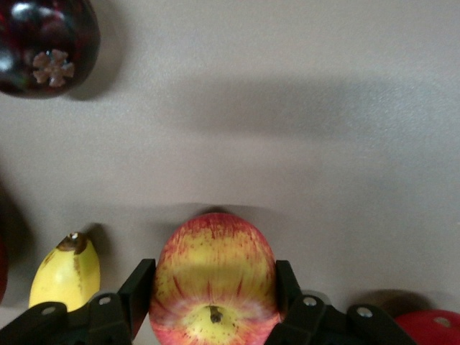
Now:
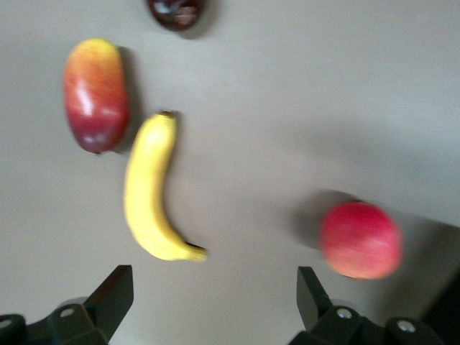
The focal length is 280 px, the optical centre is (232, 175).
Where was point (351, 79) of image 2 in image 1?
[385, 122]
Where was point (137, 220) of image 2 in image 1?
out of view
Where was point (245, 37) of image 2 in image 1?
[189, 80]
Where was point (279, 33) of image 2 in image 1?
[249, 65]
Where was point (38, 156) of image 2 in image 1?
out of view
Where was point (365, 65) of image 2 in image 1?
[404, 96]
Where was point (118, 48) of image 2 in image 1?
out of view
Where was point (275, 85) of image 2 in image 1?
[259, 153]
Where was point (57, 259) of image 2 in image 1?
out of view
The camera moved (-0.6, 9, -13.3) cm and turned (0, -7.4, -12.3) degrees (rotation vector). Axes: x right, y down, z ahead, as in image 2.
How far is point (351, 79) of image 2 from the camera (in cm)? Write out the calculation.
Same point in image 1: (385, 122)
Lens distortion: small
Corrected for the turn = (385, 122) rotated by (0, 7.4, 12.3) degrees = (444, 158)
Disparity in x = 444 - 351 = 93 px
Pixels from centre = 444 - 232 = 212 px
Depth = (focal length × move right - pixels from centre × move ahead) / disparity = (280 × (-0.6) - 212 × (-13.3)) / 93 = (-168 - (-2819.6)) / 93 = 2651.6 / 93 = 28.5 cm
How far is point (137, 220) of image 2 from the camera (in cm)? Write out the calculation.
Same point in image 1: out of view, so can't triangulate
Depth ≈ 33.0 cm
